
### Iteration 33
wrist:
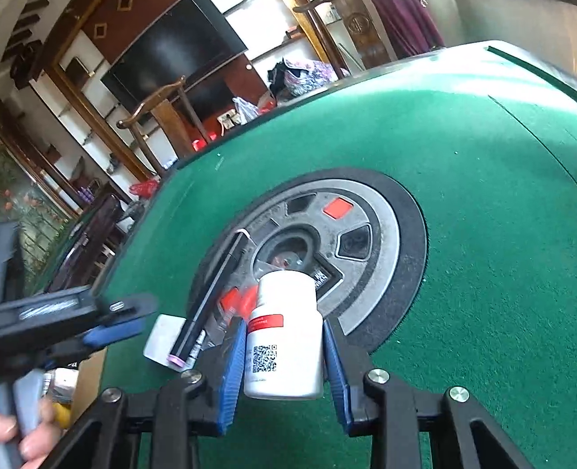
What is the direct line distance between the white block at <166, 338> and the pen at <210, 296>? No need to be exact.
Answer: About 55mm

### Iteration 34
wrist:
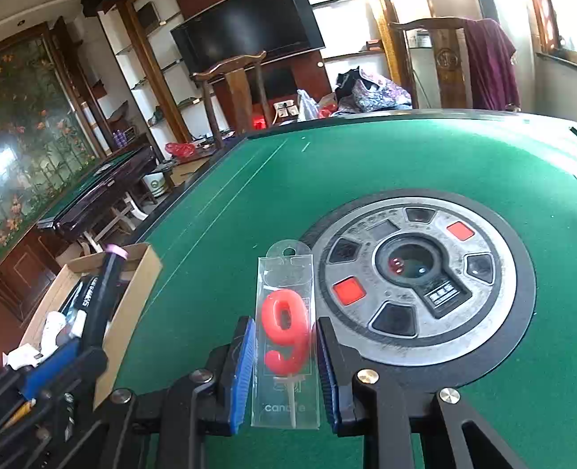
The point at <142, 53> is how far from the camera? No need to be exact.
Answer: About 2031mm
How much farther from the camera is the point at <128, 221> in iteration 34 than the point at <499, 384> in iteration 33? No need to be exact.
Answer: 2089mm
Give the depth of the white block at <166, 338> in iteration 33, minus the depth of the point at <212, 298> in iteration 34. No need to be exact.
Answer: -53mm
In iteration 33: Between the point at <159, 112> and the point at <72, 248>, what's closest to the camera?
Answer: The point at <159, 112>
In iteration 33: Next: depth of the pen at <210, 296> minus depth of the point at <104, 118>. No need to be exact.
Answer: About -1958mm
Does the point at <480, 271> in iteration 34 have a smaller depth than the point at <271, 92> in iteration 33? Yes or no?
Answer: Yes
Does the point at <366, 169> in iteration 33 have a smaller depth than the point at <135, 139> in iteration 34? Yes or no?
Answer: Yes
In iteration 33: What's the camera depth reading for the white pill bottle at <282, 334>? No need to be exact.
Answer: About 101mm
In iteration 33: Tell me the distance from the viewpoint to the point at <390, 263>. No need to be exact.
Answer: About 176mm
